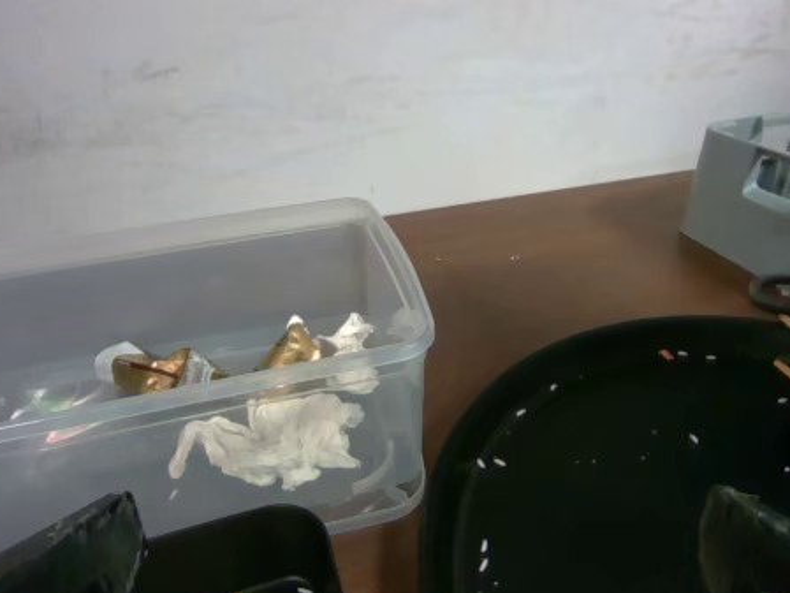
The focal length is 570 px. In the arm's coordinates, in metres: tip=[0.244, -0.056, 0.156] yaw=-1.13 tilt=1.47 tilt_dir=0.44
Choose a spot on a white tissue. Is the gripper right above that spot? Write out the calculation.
White tissue: at (292, 440)
Going straight down, the gripper lands: below the picture
Gap right in the picture: about -0.067 m
Gap up in the picture: about 0.137 m
Picture right, in the arm's axes = (cos(yaw), sin(yaw)) = (cos(-1.13), sin(-1.13)) = (0.427, -0.904)
Picture up, in the arm's axes = (-sin(yaw), cos(yaw)) = (0.904, 0.427)
Move = gap right * picture right + gap up * picture up = -0.067 * (0.427, -0.904) + 0.137 * (0.904, 0.427) = (0.095, 0.119) m
Target = tip + move = (0.244, -0.056) + (0.095, 0.119) = (0.339, 0.063) m
Length of the move = sqrt(0.095^2 + 0.119^2) = 0.152 m
Lined up (within 0.02 m)? 0.152 >= 0.02, so no
